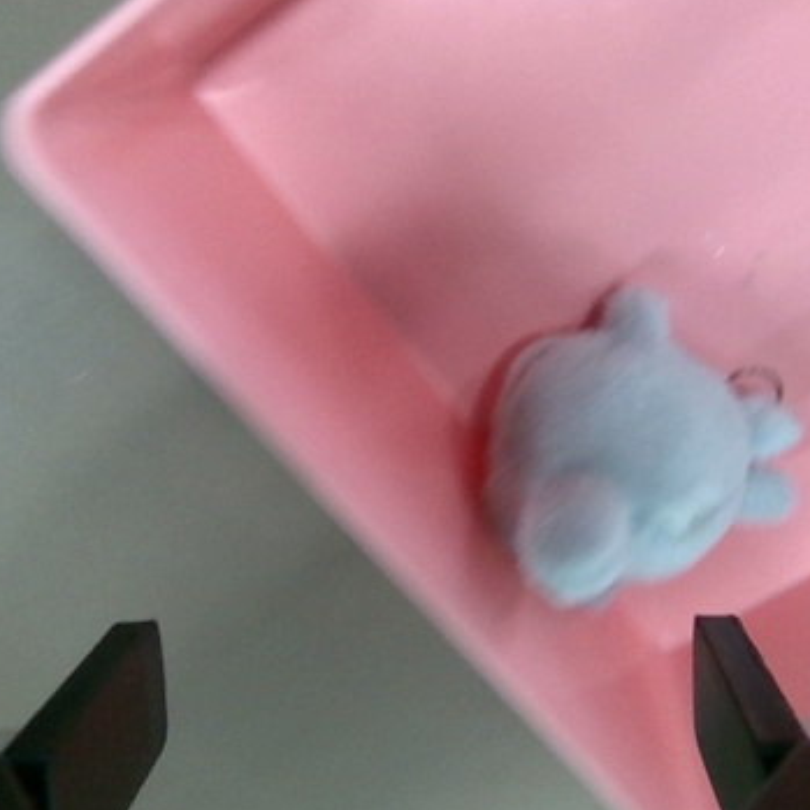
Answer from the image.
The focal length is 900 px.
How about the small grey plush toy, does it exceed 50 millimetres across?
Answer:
yes
